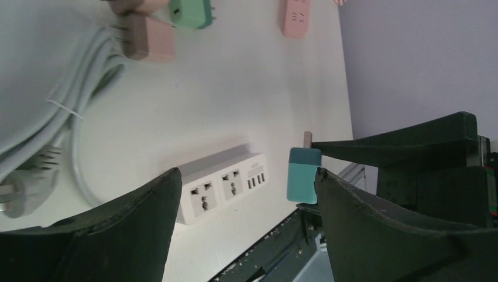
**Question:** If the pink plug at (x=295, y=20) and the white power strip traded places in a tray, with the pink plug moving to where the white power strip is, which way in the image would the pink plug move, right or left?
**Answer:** left

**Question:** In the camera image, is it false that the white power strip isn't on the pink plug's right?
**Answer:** no

